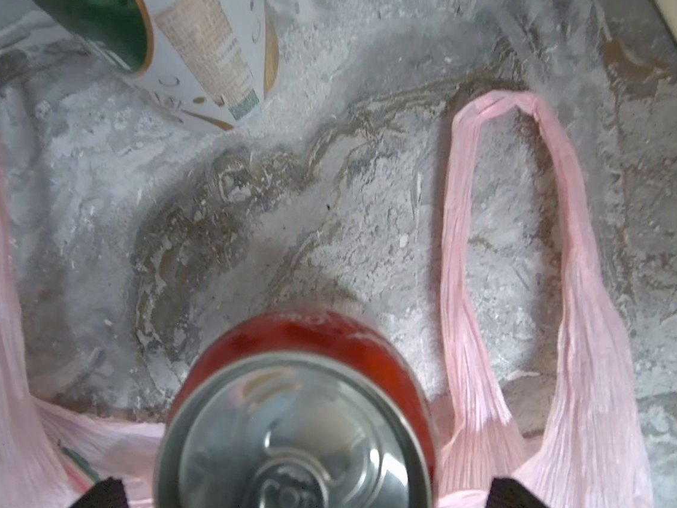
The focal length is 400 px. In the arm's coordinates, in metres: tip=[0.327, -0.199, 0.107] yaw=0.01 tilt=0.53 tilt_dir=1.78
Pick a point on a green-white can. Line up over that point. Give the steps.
Green-white can: pixel (180, 20)
Spot straight below the gripper: (328, 400)
Gap right in the picture ≈ -0.035 m
Gap up in the picture ≈ 0.118 m
Picture right, in the arm's axes = (cos(yaw), sin(yaw)) = (cos(0.01), sin(0.01)) = (1.000, 0.010)
Picture up, in the arm's axes = (-sin(yaw), cos(yaw)) = (-0.010, 1.000)
Move = gap right · picture right + gap up · picture up = -0.035 · (1.000, 0.010) + 0.118 · (-0.010, 1.000) = (-0.036, 0.118) m
New position = tip + move = (0.327, -0.199) + (-0.036, 0.118) = (0.291, -0.081) m
Length of the move = √((-0.036)² + 0.118²) = 0.123 m
Lined up before the move (within 0.02 m)? 0.123 ≥ 0.02, so no
